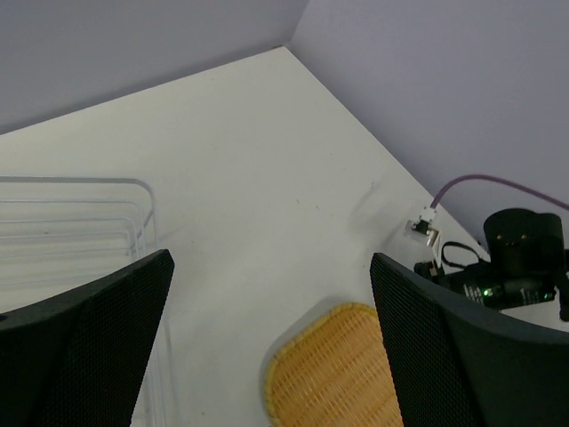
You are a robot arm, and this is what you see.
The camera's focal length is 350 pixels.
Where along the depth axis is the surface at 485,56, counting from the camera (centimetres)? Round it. 59 cm or so.
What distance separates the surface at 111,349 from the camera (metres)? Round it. Somewhere near 0.10 m.
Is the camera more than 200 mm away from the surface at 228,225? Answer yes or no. yes
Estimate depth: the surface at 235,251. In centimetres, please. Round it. Its depth is about 48 cm.
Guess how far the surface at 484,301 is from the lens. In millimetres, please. It's 402 mm away.
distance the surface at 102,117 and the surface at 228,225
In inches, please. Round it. approx 9 in
